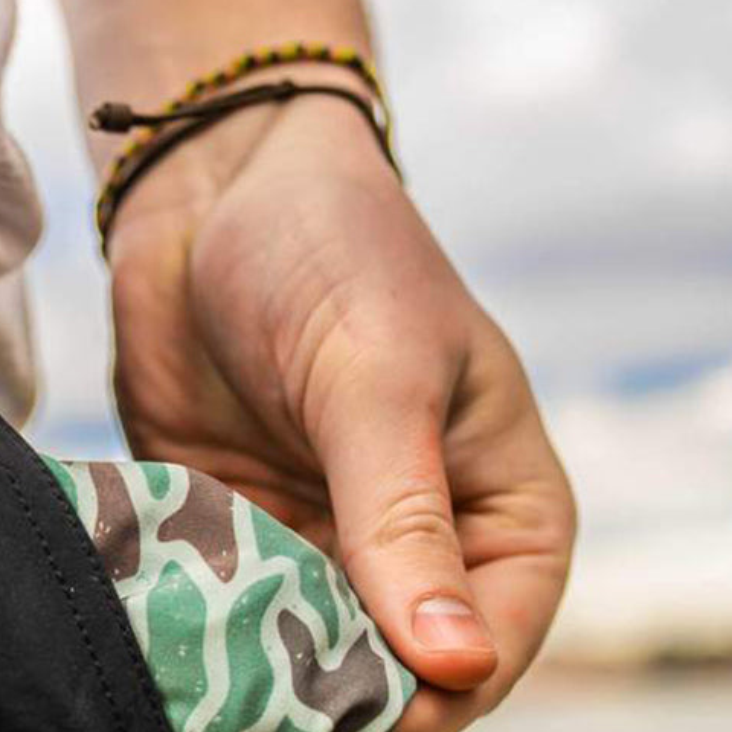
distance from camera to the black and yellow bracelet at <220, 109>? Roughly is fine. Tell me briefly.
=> Estimated at 504 mm.
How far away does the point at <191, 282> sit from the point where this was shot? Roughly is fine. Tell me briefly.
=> Estimated at 503 mm.
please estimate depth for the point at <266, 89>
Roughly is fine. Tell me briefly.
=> Maybe 496 mm.
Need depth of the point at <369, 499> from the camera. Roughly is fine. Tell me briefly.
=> Somewhere near 429 mm.
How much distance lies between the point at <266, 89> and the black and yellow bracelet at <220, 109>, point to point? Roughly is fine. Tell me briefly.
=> Looks like 12 mm.
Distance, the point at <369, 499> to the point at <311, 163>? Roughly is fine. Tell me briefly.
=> Approximately 86 mm.
